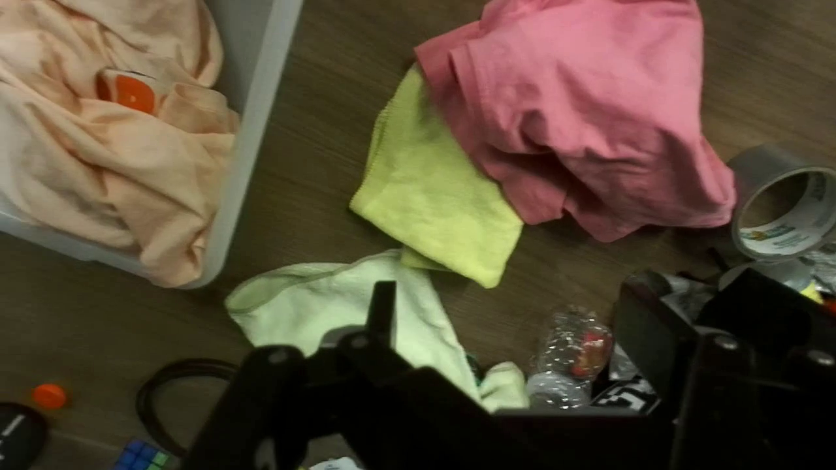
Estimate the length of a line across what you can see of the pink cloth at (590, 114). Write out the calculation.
Actual size ≈ 16.8 cm
Edge pixels: (454, 134), (699, 99)
Size in the image = √((699 − 454)² + (134 − 99)²) = 247 px
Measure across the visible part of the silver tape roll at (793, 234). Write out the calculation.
Actual size ≈ 9.7 cm
Edge pixels: (780, 143), (780, 260)
Size in the image = 260 − 143 = 117 px
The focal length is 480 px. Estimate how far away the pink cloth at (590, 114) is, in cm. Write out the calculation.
Depth = focal length × actual size ÷ size in the image = 480 × 16.8 ÷ 247 = 32.6 cm
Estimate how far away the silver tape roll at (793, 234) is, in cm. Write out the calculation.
Depth = focal length × actual size ÷ size in the image = 480 × 9.7 ÷ 117 = 39.8 cm
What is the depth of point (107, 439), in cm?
65.7
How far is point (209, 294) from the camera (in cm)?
52.0
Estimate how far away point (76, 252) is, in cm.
37.2
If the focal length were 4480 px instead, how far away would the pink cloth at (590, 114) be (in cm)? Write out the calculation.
Depth = focal length × actual size ÷ size in the image = 4480 × 16.8 ÷ 247 = 304.7 cm
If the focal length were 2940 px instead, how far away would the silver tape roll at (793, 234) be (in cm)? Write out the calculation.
Depth = focal length × actual size ÷ size in the image = 2940 × 9.7 ÷ 117 = 243.7 cm
